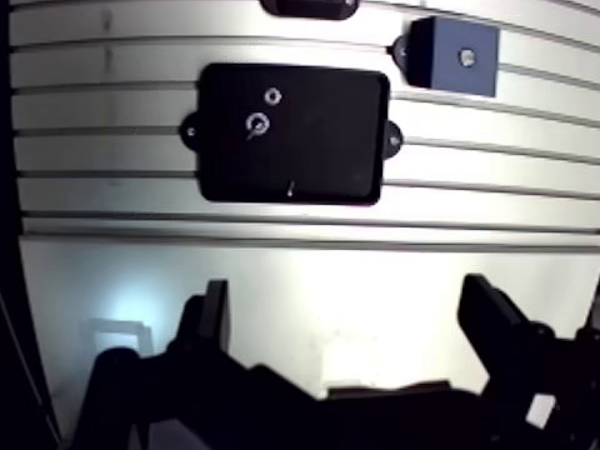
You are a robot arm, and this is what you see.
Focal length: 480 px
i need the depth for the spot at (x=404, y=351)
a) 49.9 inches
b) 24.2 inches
b
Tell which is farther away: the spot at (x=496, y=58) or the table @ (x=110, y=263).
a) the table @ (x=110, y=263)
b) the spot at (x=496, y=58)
a
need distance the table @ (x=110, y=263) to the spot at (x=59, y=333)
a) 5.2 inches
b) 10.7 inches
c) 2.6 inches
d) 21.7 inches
a
